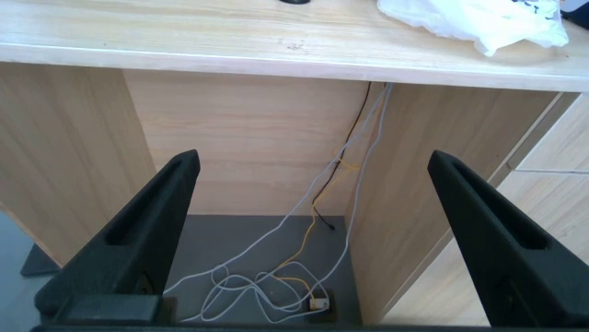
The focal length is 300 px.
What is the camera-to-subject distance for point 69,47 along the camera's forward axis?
0.904 ft

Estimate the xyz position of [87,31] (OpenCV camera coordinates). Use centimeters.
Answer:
(-20.7, -13.8, 30.8)

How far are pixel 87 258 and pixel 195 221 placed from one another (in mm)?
1266

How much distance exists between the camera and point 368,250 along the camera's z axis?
103.7cm

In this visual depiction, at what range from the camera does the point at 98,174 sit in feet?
2.377

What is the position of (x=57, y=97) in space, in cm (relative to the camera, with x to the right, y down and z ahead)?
(-45.6, -14.0, 59.1)

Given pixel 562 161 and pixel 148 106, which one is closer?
pixel 562 161

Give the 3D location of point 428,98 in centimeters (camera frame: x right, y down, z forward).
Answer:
(29.3, -16.0, 68.5)

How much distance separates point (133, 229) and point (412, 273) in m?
0.764

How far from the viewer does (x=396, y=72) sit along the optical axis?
0.306 meters

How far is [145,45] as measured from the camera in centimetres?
29.5

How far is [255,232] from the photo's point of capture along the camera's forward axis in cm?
126.7

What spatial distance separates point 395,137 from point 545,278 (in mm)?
806

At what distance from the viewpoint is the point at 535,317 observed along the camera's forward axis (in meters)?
0.076

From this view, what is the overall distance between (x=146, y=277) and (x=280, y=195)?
1.154m

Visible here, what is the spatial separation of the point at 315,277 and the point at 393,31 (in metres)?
0.971

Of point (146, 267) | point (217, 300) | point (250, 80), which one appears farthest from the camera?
point (217, 300)

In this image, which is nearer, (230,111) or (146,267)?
(146,267)

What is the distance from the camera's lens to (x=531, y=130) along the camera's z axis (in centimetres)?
41.9

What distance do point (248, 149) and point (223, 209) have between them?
14.13 inches

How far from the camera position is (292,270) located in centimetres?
117.9

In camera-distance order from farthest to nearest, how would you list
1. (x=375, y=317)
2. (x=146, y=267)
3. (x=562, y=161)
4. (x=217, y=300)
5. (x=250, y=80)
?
1. (x=217, y=300)
2. (x=375, y=317)
3. (x=250, y=80)
4. (x=562, y=161)
5. (x=146, y=267)
